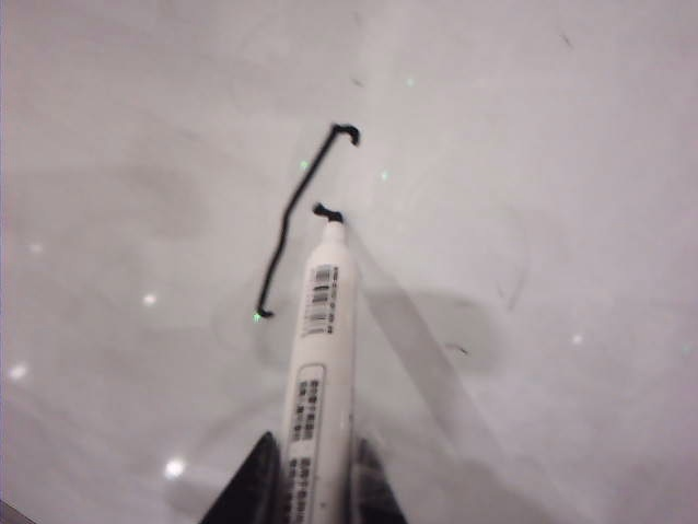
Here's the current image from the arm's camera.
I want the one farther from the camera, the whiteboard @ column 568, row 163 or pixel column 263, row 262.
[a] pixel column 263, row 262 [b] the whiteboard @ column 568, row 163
a
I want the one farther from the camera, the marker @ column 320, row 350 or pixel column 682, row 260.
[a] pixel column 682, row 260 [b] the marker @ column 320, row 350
a
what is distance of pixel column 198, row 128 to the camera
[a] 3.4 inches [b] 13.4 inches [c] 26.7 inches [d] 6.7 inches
d
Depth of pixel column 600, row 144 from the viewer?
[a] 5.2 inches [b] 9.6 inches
a
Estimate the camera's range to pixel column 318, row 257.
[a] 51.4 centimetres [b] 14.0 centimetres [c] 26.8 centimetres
b
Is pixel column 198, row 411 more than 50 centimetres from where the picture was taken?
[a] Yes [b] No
b
